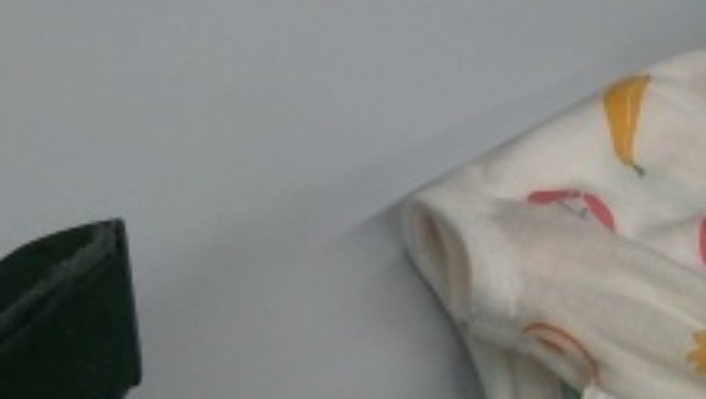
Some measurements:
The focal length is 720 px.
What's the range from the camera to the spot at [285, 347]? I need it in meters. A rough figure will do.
Roughly 0.18 m.

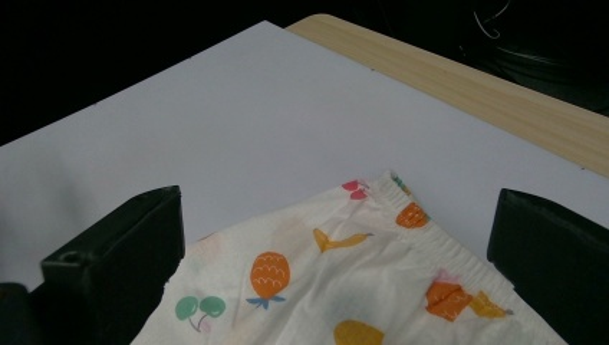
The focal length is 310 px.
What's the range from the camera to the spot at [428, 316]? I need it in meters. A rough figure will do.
Roughly 0.16 m.

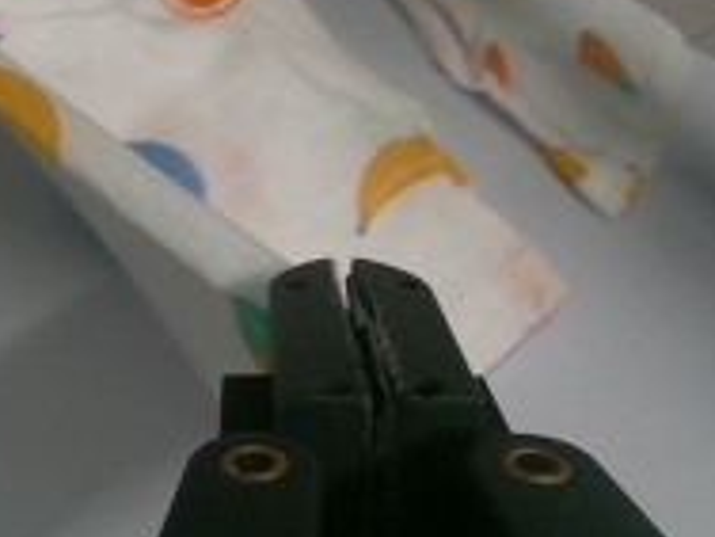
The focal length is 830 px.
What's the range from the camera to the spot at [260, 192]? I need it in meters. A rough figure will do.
Roughly 0.18 m.

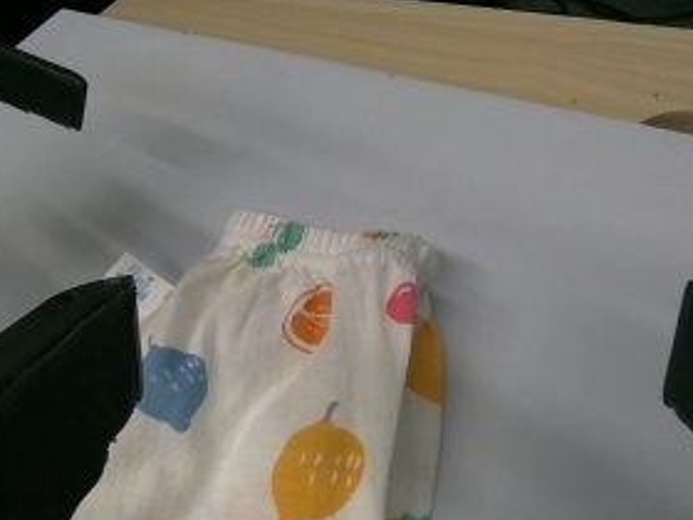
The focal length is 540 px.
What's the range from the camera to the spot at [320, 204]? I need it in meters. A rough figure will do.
Roughly 0.26 m.

